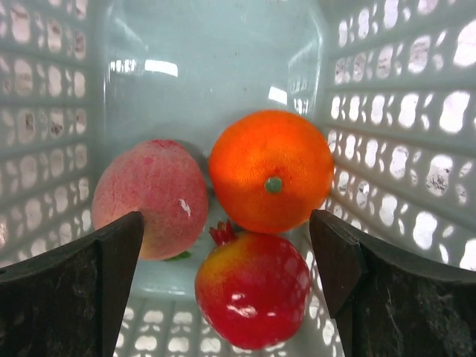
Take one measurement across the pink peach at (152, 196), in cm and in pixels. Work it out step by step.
True size ≈ 6.5 cm
Opposite edges: (107, 168), (203, 227)
Size in pixels = √((203 − 107)² + (227 − 168)²) = 113 px
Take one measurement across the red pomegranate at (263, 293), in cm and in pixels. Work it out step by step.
True size ≈ 7.0 cm
Opposite edges: (197, 273), (305, 306)
Size in pixels = √((305 − 197)² + (306 − 273)²) = 113 px
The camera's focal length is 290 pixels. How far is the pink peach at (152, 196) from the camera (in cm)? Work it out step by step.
Depth = focal length × true size / size in pixels = 290 × 6.5 / 113 = 16.7 cm
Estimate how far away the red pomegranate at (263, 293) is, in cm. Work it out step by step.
Depth = focal length × true size / size in pixels = 290 × 7.0 / 113 = 18.0 cm
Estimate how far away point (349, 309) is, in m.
0.099
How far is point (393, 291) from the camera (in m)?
0.072
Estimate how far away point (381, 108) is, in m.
0.141
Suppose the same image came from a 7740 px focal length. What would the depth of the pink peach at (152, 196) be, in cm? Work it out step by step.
Depth = focal length × true size / size in pixels = 7740 × 6.5 / 113 = 445.2 cm
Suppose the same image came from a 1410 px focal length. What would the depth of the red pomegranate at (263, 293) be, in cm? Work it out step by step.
Depth = focal length × true size / size in pixels = 1410 × 7.0 / 113 = 87.3 cm
